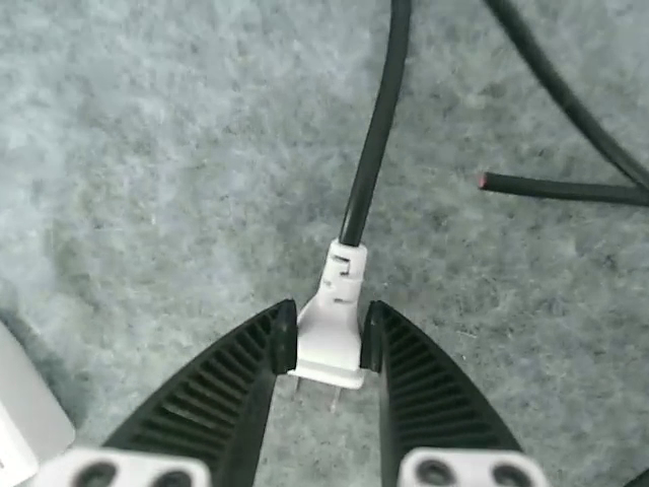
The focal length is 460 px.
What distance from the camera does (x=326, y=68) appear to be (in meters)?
0.120

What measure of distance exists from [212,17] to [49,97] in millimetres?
50

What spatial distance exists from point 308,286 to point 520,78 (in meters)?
0.079

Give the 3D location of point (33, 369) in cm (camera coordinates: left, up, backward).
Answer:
(9.2, -3.9, -14.0)

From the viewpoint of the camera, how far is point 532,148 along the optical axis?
120 millimetres

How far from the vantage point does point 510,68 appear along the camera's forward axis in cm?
11.7

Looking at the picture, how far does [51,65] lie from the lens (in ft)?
0.406

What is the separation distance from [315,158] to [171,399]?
0.069 m

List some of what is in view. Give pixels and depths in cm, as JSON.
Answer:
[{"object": "white block", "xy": [25, 420], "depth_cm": 14.4}, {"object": "grey carpet", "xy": [153, 172], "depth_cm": 12.7}, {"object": "metal prongs", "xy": [336, 397], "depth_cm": 13.7}, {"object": "white two-prong plug", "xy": [333, 335], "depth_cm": 11.9}]

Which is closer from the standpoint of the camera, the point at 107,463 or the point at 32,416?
the point at 107,463

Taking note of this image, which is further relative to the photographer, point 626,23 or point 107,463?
point 626,23

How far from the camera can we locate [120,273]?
0.132m

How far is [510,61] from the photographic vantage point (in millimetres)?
117

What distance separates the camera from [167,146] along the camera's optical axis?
0.411ft

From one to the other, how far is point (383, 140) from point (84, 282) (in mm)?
95

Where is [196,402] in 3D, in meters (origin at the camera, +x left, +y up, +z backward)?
(0.027, -0.031, -0.089)

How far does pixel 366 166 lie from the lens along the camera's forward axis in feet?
0.402
